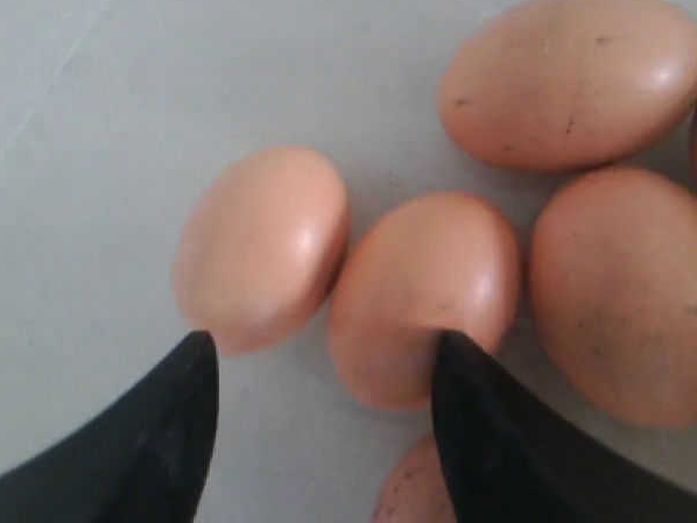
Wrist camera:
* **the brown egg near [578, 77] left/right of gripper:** right
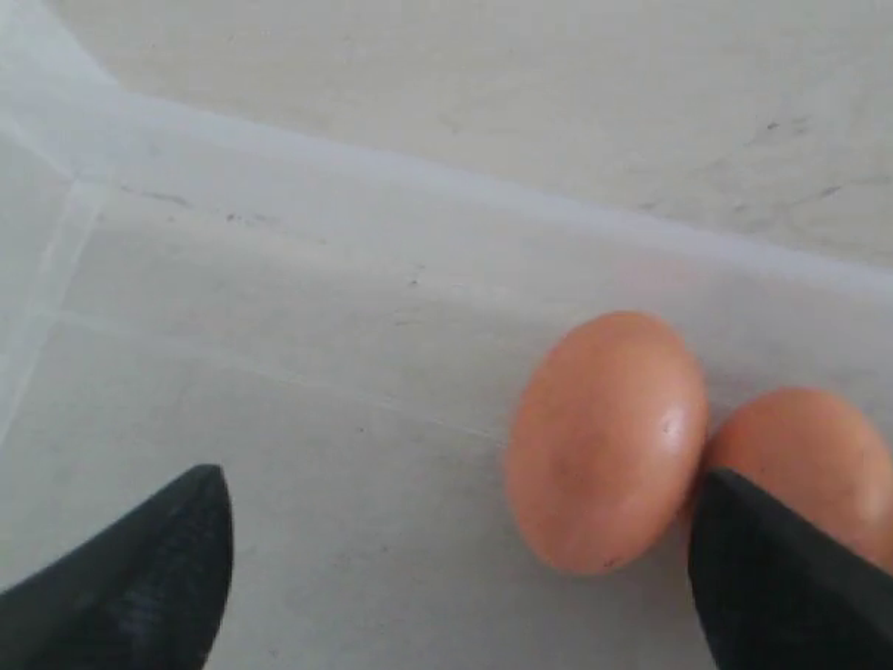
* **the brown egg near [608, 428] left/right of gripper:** right
